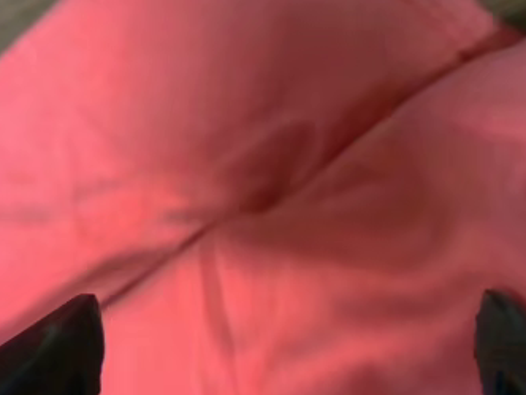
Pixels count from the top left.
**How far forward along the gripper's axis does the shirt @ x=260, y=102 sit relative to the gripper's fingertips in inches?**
4.6 inches

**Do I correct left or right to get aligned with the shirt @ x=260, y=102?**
left

